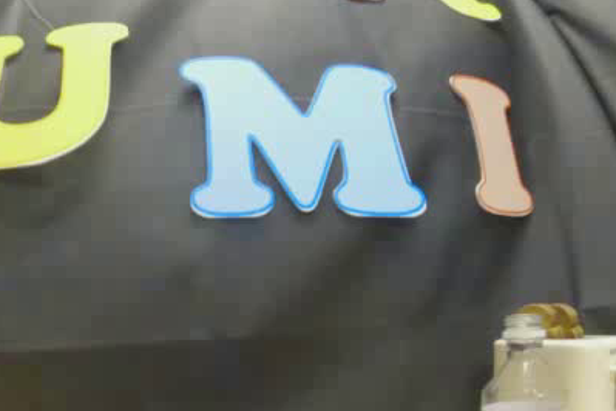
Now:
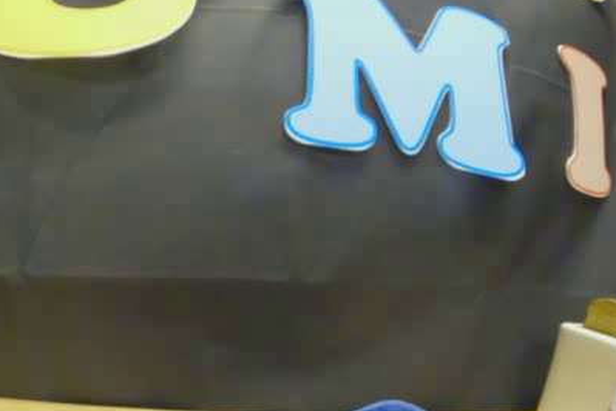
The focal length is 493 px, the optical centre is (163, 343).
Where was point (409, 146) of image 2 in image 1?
[306, 203]
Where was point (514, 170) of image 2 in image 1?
[415, 207]
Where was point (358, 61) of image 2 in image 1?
[251, 135]
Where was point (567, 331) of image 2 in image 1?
[497, 348]
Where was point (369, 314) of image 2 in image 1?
[295, 358]
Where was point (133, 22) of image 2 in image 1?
[59, 133]
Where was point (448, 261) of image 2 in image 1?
[365, 300]
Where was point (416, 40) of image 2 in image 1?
[303, 106]
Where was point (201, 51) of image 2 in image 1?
[120, 146]
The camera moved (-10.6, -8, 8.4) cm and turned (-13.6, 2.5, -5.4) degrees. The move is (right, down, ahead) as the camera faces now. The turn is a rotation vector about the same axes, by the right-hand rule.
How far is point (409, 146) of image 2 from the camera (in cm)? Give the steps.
Match in image 1: (306, 203)
Lens distortion: too large to triangulate
Depth by eye ≈ 54.0 cm
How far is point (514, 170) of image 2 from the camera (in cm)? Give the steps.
Match in image 1: (415, 207)
Lens distortion: too large to triangulate
Depth by eye ≈ 54.4 cm
